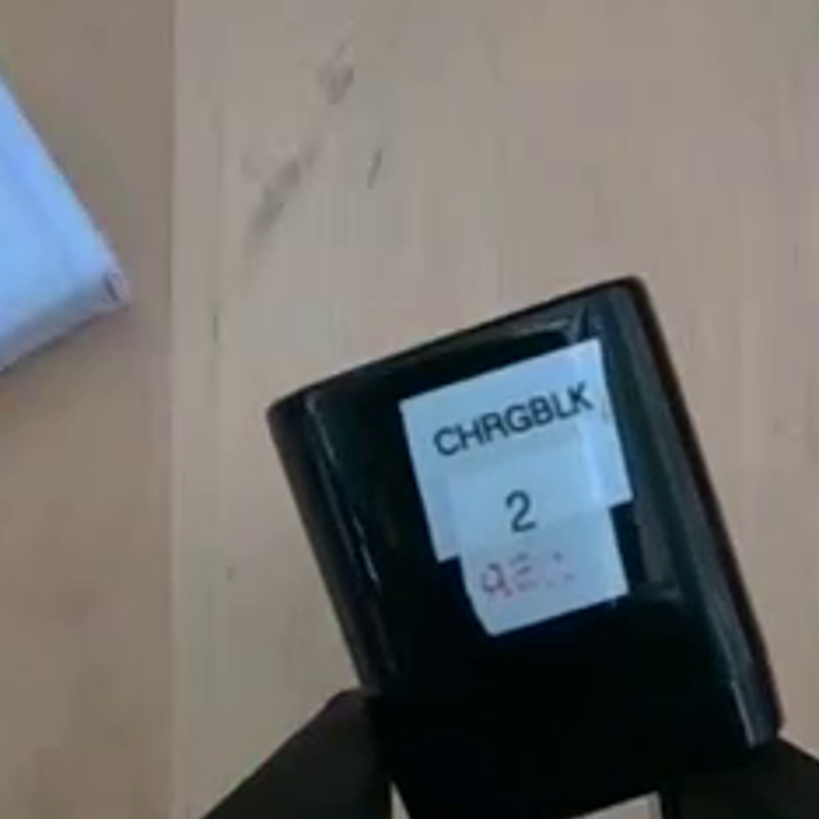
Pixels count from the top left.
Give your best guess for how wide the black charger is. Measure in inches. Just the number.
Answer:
1.2
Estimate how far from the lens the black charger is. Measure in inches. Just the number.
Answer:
3.3
